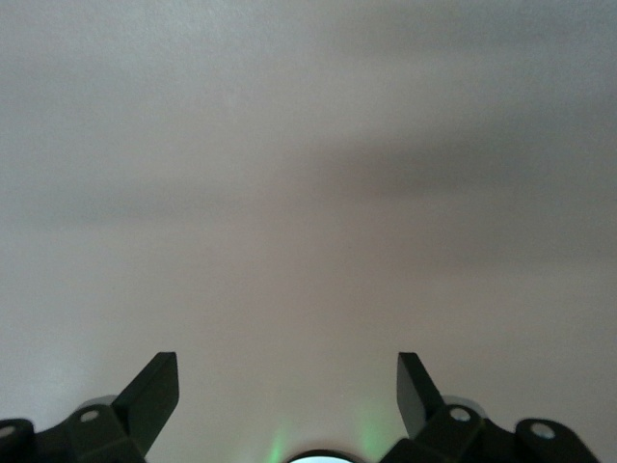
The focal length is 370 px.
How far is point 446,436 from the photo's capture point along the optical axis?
0.313ft

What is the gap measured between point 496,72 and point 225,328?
36.5cm

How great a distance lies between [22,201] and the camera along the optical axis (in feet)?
1.20

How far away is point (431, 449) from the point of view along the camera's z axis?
8.4cm

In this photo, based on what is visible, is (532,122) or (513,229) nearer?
(532,122)

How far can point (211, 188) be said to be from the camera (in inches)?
13.67

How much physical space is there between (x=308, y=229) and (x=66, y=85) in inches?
9.45

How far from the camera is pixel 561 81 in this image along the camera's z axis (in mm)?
283

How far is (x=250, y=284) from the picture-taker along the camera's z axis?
0.40 meters

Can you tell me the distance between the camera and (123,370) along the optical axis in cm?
47.9

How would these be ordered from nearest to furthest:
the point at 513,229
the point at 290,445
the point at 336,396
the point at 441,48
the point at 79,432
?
the point at 79,432 → the point at 441,48 → the point at 513,229 → the point at 336,396 → the point at 290,445

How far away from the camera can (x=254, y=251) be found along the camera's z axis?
377 mm

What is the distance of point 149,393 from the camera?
125 mm

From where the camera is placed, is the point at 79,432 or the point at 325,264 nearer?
the point at 79,432

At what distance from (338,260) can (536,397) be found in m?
0.31

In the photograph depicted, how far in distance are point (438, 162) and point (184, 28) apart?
0.23 metres

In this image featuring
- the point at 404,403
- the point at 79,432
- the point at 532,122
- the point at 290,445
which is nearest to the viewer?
the point at 79,432

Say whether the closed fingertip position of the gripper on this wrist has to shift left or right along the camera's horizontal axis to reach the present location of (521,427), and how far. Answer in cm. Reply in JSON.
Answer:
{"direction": "right", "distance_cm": 6.6}

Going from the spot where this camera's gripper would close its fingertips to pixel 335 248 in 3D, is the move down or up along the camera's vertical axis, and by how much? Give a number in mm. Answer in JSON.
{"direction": "up", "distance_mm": 50}

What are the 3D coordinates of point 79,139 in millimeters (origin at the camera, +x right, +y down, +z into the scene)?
(-208, -86, 332)

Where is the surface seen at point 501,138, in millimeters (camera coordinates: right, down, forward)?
(157, -80, 307)

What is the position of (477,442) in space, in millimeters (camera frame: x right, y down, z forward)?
(43, 54, 96)

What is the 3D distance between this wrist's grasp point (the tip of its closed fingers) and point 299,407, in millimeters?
367

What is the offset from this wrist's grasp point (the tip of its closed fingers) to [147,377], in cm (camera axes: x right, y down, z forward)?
(-4.6, -1.3, -3.7)

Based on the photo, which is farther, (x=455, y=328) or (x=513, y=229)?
(x=455, y=328)

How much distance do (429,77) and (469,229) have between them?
0.470 ft

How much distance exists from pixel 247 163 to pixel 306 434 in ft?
1.29
